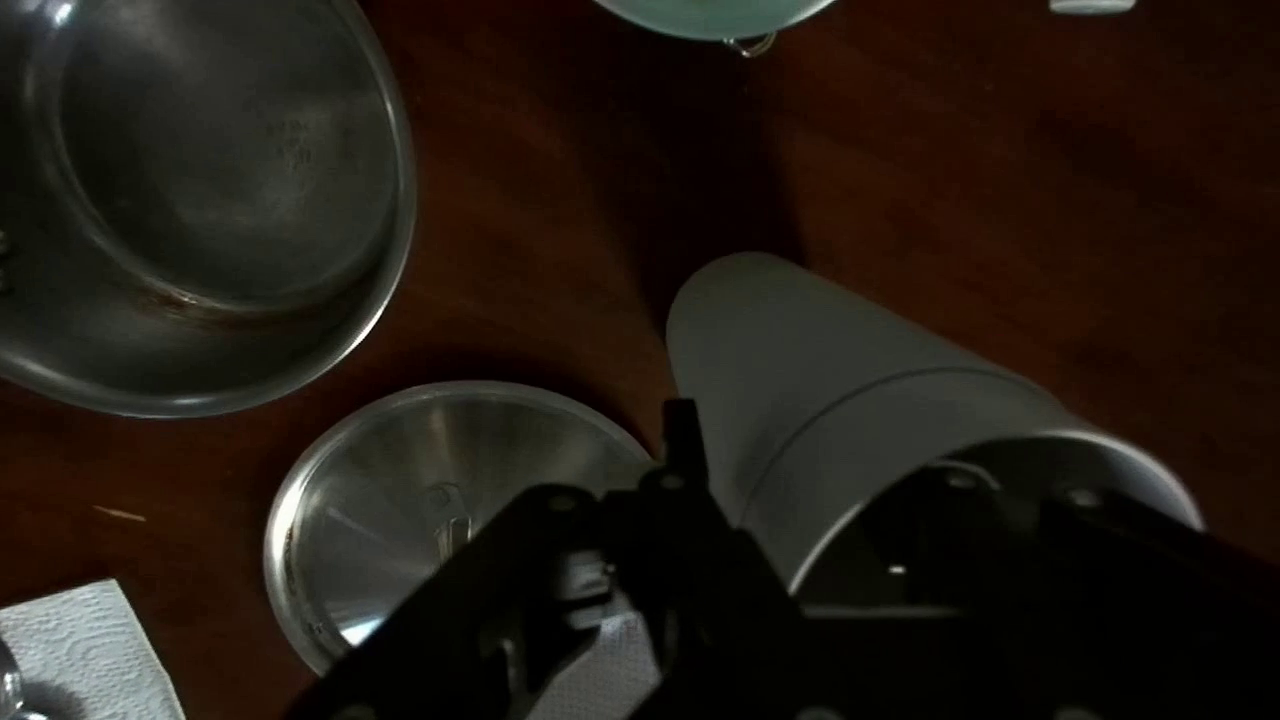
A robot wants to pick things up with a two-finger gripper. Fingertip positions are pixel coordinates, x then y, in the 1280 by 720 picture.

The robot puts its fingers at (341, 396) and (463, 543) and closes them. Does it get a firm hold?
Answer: Yes

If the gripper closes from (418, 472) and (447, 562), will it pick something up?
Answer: Yes

